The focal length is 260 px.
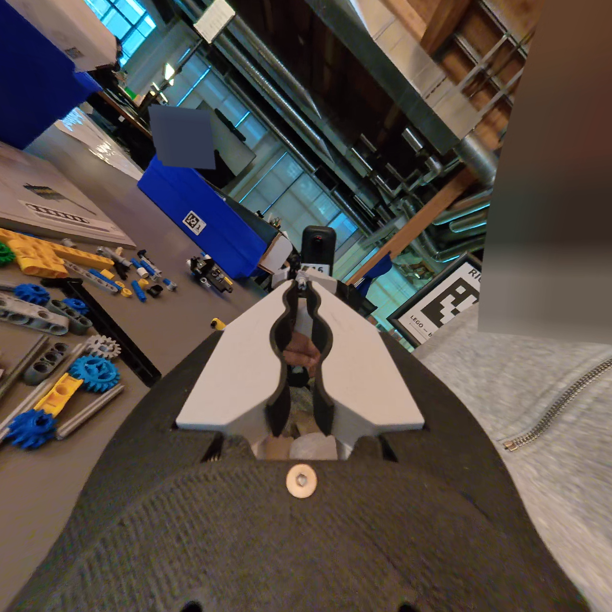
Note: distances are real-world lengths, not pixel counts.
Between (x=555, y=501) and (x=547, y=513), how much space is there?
0.034 ft

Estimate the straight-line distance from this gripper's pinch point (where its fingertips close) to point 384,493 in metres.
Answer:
0.12

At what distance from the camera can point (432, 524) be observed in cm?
4.5

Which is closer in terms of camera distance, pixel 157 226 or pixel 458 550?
pixel 458 550

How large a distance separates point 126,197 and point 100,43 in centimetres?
21.1

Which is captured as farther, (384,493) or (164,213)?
(164,213)

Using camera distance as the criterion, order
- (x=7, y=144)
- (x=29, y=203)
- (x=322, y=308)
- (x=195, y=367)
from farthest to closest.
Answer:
1. (x=7, y=144)
2. (x=29, y=203)
3. (x=322, y=308)
4. (x=195, y=367)

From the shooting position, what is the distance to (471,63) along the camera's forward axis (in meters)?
2.55

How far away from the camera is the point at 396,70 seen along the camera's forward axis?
88.03 inches

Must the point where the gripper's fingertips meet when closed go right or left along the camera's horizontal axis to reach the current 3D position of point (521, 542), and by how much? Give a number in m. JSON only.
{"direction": "right", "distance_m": 0.038}

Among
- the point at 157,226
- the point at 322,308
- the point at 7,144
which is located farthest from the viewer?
the point at 157,226

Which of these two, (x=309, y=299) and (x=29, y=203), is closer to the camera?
(x=309, y=299)

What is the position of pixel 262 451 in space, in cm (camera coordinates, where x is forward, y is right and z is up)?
(19.2, -3.3, -10.9)

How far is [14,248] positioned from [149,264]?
12.4cm

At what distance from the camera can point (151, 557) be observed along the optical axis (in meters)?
0.04

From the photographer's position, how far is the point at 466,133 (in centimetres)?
228.9

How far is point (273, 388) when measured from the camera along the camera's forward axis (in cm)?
7.3

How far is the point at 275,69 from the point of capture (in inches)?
166.62

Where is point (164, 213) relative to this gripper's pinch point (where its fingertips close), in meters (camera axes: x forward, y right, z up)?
(0.361, -0.282, 0.170)

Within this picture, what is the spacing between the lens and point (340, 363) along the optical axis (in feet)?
0.27

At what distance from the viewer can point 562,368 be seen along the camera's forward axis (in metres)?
0.20

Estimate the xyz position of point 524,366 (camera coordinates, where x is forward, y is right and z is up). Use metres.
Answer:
(0.218, 0.185, -0.051)

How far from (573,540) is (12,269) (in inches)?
13.31

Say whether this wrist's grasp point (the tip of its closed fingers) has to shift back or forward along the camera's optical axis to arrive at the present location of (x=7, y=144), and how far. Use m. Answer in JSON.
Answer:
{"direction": "forward", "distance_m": 0.087}

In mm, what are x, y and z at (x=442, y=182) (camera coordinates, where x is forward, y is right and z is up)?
(3353, 1779, 1617)

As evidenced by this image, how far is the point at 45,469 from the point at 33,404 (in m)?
0.03

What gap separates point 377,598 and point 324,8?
3539 millimetres
